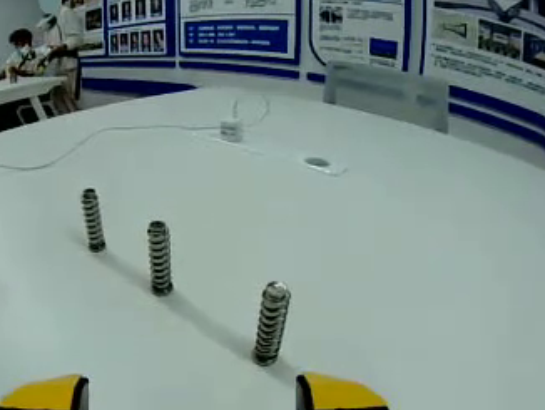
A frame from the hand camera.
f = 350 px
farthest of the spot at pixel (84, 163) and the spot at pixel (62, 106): the spot at pixel (62, 106)
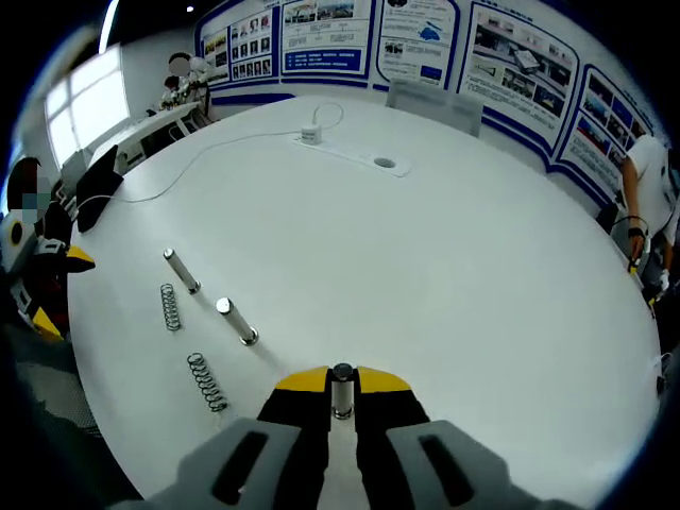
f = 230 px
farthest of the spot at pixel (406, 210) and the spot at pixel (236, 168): the spot at pixel (236, 168)
